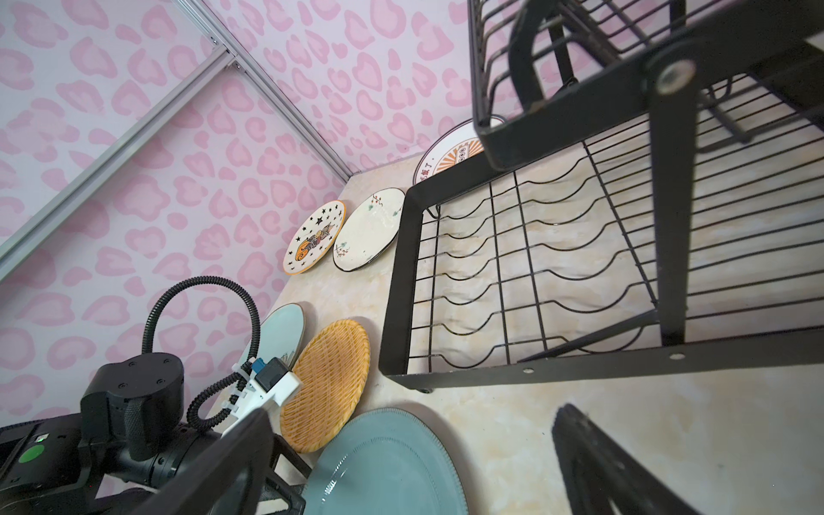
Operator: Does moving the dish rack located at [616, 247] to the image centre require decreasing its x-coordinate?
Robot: Yes.
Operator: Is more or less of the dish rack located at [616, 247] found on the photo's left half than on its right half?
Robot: Less.
